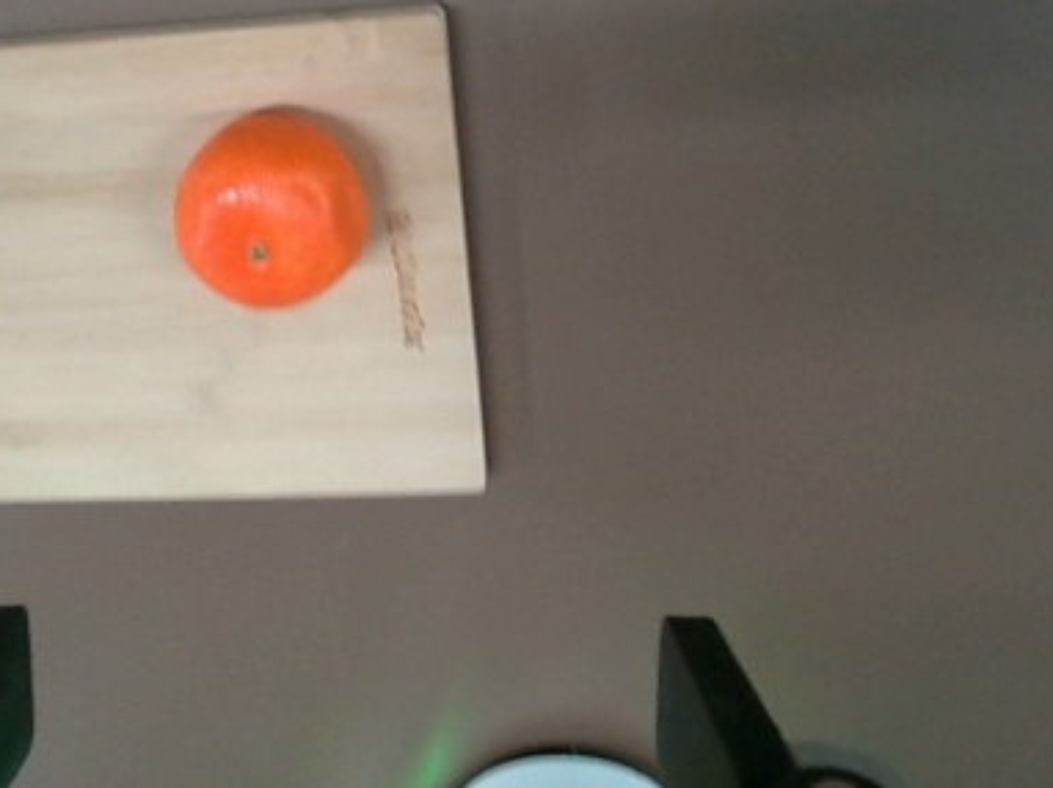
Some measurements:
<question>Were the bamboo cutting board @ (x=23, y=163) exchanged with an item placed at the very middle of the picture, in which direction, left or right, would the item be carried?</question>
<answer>left</answer>
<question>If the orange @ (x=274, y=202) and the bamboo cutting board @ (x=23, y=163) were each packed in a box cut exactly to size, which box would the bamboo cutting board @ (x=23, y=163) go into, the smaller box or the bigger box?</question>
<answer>the bigger box</answer>
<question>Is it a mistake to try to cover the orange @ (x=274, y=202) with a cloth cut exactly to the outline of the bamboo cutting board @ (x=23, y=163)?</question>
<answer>no</answer>
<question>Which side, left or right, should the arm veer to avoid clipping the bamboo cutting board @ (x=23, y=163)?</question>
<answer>right</answer>
